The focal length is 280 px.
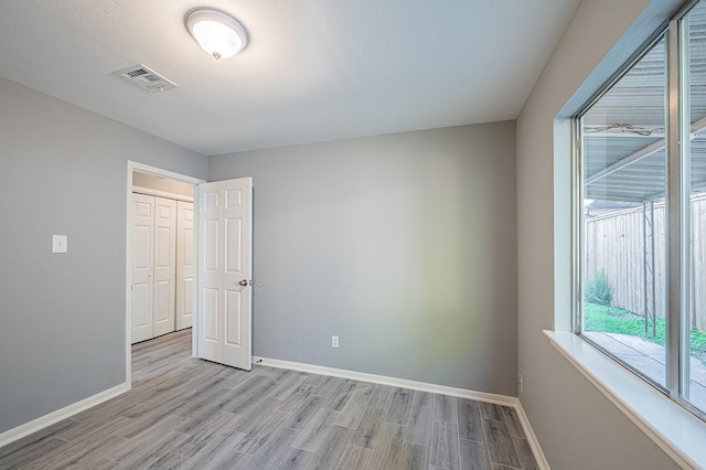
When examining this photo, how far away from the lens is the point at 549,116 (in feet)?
5.38

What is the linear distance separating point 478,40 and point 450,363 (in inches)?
96.7

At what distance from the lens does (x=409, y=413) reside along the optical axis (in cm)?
226

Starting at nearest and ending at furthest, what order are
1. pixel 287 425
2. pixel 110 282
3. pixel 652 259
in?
1. pixel 652 259
2. pixel 287 425
3. pixel 110 282

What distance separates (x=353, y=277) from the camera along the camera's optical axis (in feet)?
9.47

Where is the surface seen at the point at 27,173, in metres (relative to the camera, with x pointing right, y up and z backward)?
(-2.33, 0.44, -2.00)

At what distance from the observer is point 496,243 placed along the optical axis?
2451 mm

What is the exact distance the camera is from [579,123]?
1552 mm

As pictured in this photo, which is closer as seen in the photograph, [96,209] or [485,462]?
[485,462]

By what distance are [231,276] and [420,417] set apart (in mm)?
2379

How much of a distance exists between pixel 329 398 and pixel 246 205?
2.13 m

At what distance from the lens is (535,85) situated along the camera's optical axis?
6.24ft

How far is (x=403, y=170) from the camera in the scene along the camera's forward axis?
2738 mm

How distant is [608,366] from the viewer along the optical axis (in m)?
1.15

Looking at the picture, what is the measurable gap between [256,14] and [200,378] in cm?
312

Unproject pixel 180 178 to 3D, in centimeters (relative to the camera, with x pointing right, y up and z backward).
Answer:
(-197, 65, -319)

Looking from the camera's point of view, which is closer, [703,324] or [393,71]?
[703,324]

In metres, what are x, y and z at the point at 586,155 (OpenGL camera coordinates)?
(1.27, 0.43, -1.52)

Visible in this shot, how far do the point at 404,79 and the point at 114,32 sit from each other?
1.65m

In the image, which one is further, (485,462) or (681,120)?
(485,462)

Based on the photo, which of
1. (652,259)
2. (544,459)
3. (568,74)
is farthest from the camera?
(544,459)

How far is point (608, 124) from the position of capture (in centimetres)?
134

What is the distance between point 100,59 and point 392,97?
6.12ft
